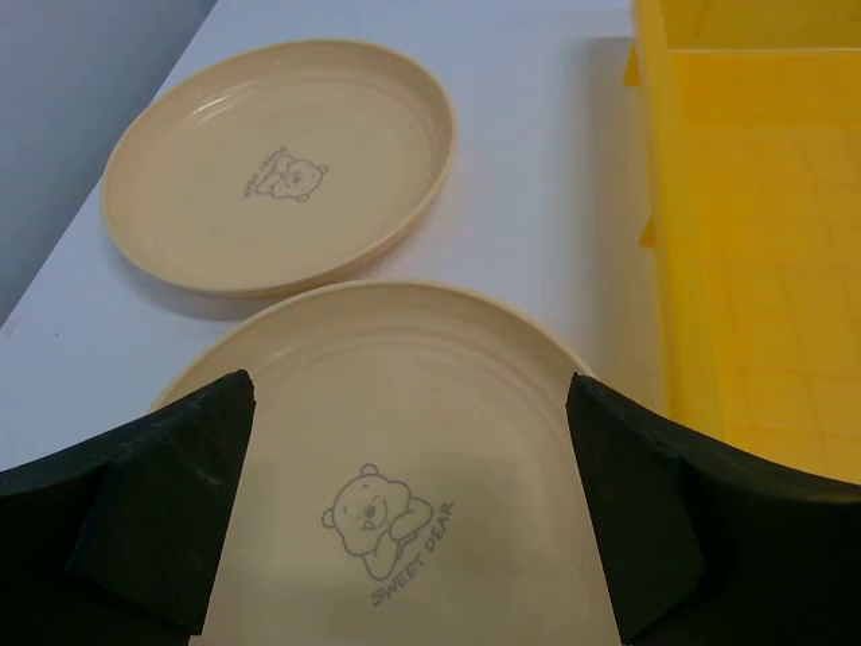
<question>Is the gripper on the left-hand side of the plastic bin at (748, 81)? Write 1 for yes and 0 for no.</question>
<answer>1</answer>
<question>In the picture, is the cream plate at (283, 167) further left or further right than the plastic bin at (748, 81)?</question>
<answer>Left</answer>
